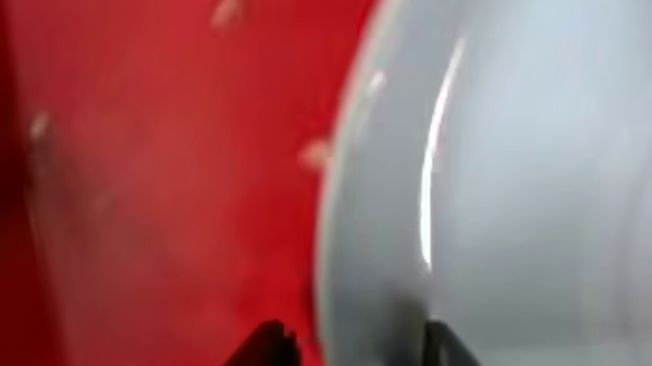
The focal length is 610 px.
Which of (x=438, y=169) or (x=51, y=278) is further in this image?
(x=51, y=278)

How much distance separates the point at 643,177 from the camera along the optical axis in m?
0.082

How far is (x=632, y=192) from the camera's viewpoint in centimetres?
8.3

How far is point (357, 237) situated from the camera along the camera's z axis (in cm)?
9.4

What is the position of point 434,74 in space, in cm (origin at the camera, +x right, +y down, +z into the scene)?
(1.5, -1.5, 8.0)

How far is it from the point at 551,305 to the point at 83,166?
0.076 metres

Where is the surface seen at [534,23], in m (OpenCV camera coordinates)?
(0.027, -0.020, 0.076)

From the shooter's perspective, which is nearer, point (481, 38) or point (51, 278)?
point (481, 38)

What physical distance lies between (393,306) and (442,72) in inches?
1.54

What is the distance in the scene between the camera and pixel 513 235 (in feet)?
0.293

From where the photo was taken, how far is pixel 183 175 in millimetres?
96

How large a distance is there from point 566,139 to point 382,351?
46 millimetres

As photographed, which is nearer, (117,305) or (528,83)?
(528,83)

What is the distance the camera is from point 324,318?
104mm

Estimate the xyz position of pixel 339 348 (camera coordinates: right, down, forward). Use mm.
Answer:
(2, 27, 104)

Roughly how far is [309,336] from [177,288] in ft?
0.080

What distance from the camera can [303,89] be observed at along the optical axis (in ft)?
0.279

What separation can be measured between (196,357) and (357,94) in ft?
0.205

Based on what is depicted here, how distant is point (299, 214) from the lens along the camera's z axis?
9.7 centimetres

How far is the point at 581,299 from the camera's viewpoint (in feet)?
0.304

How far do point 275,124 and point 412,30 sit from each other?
0.024 m
